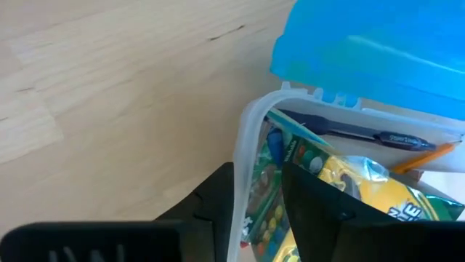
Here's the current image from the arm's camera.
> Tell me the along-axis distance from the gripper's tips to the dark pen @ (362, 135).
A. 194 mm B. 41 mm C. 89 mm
B. 41 mm
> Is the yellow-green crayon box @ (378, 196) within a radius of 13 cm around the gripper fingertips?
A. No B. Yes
B. Yes
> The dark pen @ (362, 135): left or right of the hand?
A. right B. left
A. right
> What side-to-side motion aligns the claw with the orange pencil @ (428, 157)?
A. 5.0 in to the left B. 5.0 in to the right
B. 5.0 in to the right
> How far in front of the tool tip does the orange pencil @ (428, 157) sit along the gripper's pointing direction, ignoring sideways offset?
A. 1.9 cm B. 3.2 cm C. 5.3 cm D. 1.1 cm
C. 5.3 cm
